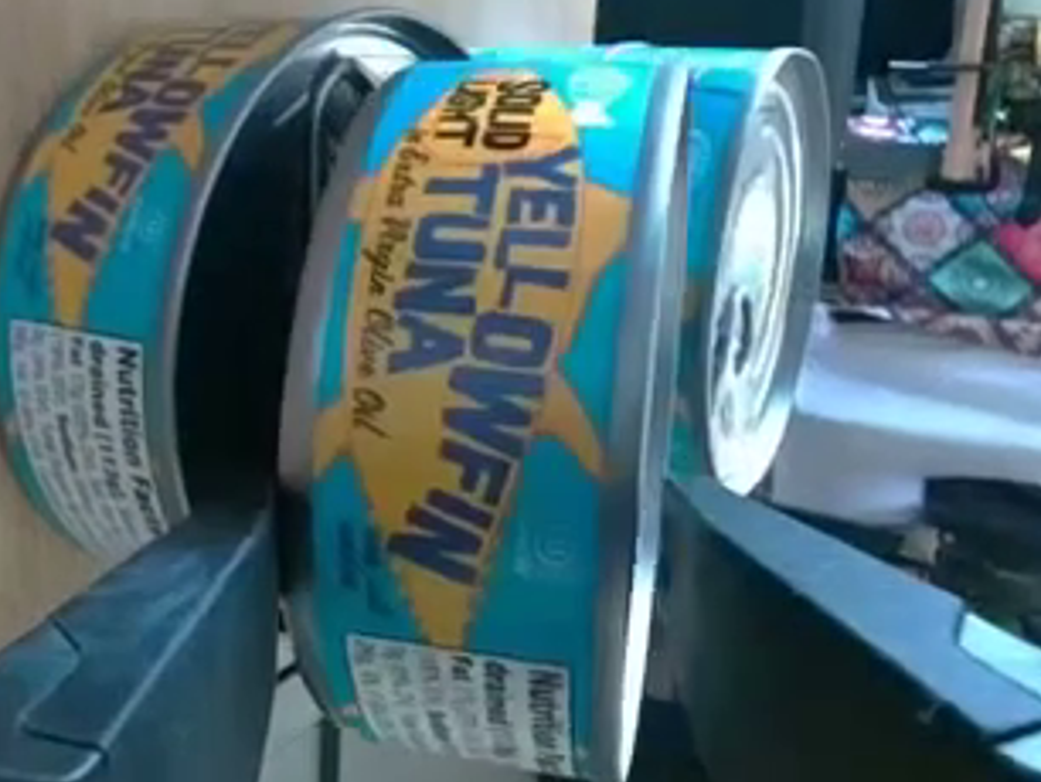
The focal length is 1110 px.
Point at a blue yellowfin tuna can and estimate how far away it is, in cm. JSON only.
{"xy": [484, 331], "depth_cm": 10.0}
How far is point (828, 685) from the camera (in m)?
0.07
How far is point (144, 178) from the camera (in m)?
0.12
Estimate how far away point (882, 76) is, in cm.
281.8
